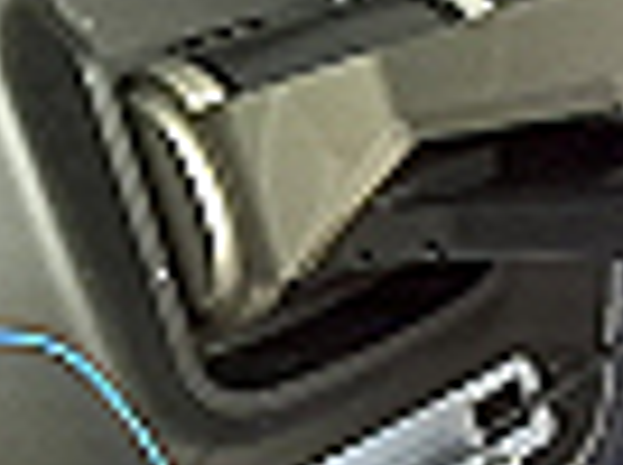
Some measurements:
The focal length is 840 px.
Query: Depth reading at point (199, 348), in cm?
Result: ~43.0 centimetres
Query: Point (134, 153) is how far from the camera, in cm?
Result: ~36.4 centimetres
Query: which of point (181, 69) and point (581, 302) does the camera see from farther away
Result: point (581, 302)
Query: Which would the camera see as farther away: point (116, 367) or point (320, 246)?
Result: point (116, 367)
Query: How much distance lies between point (199, 348) and point (320, 246), point to point, in cm?
Result: ~14.7 centimetres
Query: Need depth of point (311, 413) from the camera. Use cm.
Result: ~43.4 centimetres
Query: Please determine how far apart point (581, 302) and point (116, 367) are. Use cm.
Result: ~29.6 centimetres
Query: Based on this photo, what's the distance between point (311, 413) and point (181, 69), in cm?
Result: ~19.2 centimetres
